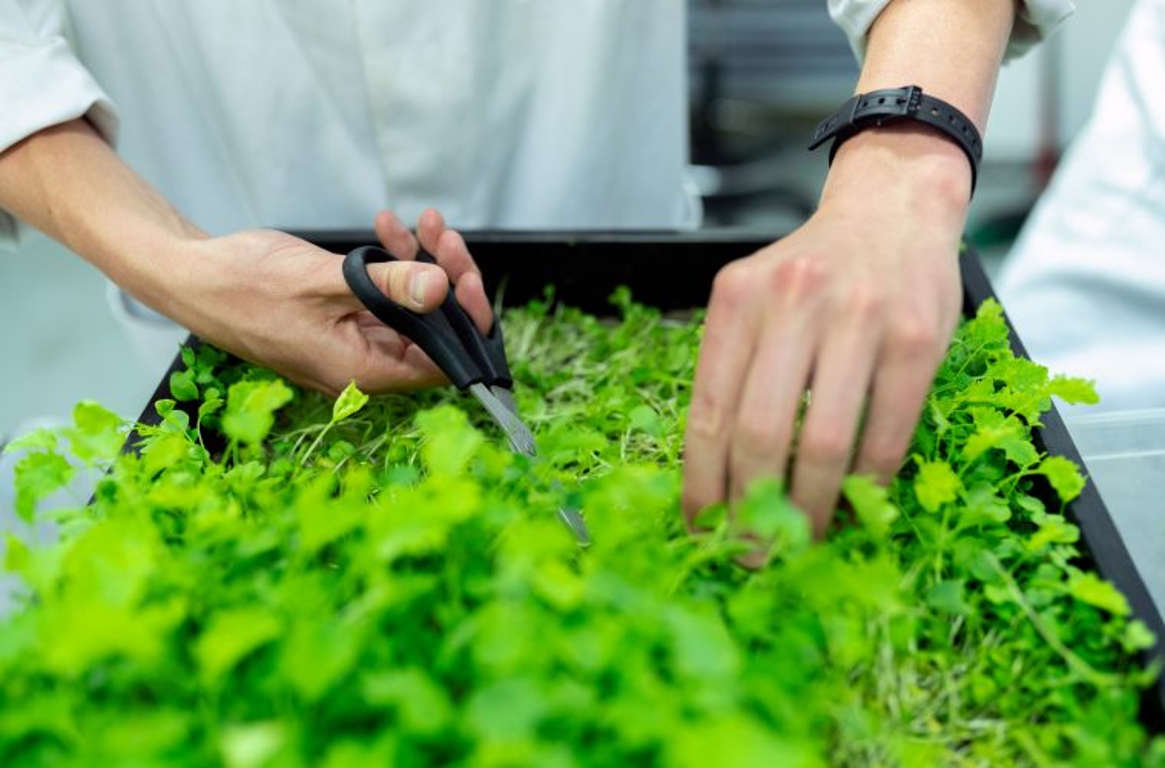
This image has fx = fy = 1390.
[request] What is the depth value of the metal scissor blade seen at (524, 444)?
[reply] Around 627 mm.
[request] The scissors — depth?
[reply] It's roughly 634 mm from the lens.
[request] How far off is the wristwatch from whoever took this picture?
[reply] 616 mm from the camera.
